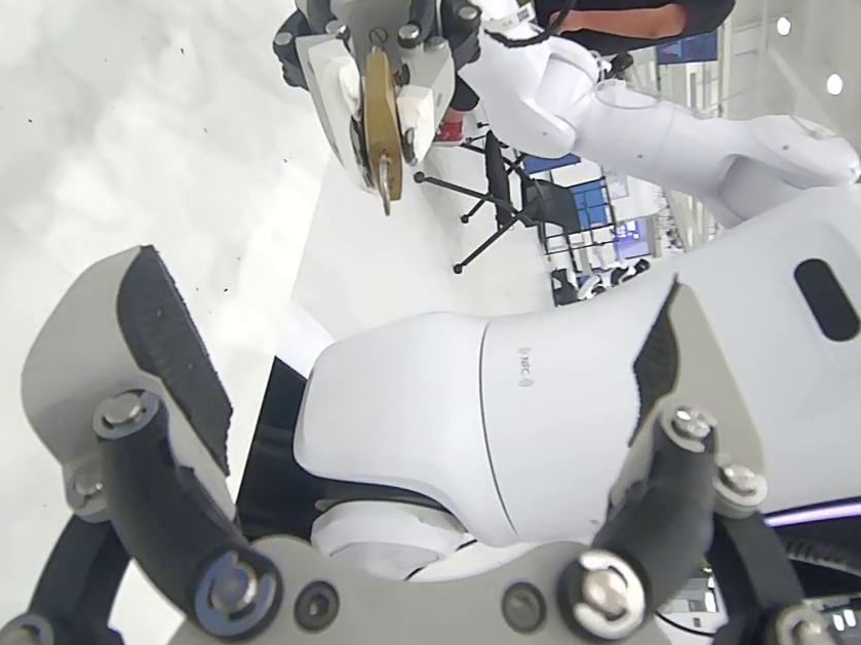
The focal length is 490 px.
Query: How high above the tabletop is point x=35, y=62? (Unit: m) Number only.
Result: 0.000
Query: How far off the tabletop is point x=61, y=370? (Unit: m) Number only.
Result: 0.178
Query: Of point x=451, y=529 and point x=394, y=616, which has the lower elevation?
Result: point x=451, y=529
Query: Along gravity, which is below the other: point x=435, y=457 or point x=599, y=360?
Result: point x=435, y=457
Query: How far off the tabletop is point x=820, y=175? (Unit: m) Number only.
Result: 0.474
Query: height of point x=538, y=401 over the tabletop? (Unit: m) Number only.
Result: 0.185
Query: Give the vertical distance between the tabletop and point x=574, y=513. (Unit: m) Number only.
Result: 0.200
